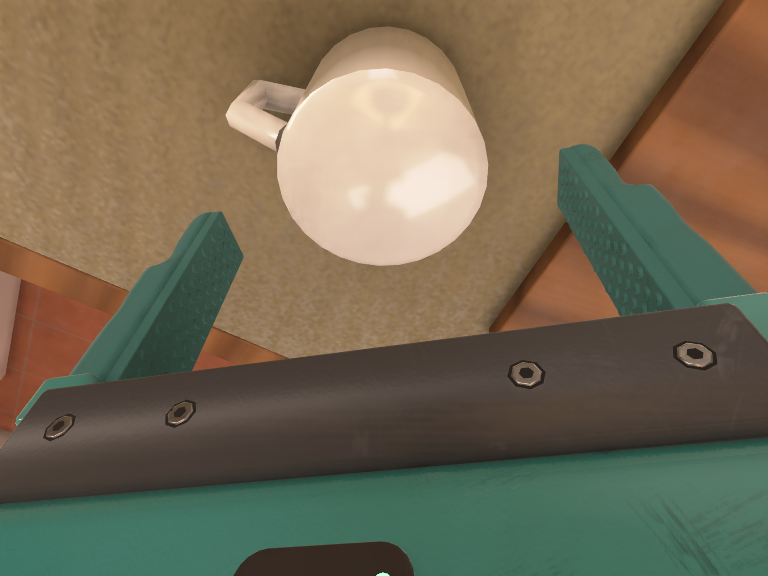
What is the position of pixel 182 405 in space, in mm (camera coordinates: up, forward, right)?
(-18, 67, -30)

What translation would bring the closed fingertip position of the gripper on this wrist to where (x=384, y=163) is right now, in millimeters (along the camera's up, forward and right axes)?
(16, 4, -1)

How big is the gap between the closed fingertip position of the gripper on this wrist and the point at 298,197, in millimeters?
35

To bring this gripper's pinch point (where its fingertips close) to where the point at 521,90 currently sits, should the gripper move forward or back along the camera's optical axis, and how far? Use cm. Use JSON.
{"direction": "forward", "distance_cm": 6.1}

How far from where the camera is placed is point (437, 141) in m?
0.149

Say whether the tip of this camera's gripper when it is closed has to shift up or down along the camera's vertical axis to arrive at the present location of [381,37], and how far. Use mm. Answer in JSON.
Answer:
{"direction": "up", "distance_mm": 71}

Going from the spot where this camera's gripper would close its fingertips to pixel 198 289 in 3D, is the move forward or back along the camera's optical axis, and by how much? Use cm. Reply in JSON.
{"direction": "back", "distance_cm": 1.9}

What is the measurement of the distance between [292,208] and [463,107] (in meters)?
0.070

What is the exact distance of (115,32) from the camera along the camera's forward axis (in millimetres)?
199

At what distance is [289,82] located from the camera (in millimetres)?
211

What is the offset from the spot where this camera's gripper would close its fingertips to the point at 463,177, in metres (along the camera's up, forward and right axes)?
(0.012, 0.006, 0.027)

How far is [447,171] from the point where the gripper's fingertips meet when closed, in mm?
26

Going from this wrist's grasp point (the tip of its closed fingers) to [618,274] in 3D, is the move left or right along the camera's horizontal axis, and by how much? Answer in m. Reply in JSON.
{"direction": "right", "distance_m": 0.053}

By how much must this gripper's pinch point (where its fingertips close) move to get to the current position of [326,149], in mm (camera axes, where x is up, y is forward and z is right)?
(20, 1, -21)

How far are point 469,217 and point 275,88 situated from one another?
10.1cm

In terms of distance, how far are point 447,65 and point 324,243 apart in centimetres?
8.6

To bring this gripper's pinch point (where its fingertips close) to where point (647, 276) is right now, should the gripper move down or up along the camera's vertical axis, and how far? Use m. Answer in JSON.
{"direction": "down", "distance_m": 0.025}

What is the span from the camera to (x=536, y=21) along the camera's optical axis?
193mm

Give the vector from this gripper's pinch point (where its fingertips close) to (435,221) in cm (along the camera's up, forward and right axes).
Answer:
(-0.2, 1.8, 1.8)

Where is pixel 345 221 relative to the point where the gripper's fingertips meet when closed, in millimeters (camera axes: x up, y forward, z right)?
(-2, 19, -16)
